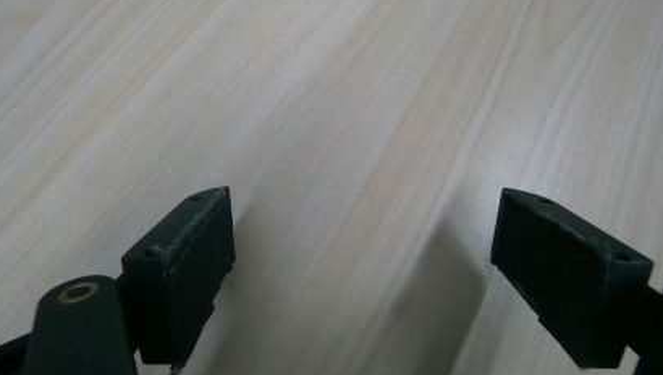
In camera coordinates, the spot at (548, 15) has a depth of six inches.
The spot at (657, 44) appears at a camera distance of six inches.
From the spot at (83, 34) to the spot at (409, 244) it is five inches.
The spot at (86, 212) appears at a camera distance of four inches.
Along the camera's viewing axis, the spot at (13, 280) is four inches out.
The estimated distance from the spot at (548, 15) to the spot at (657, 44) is two inches.
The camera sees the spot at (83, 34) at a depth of five inches.
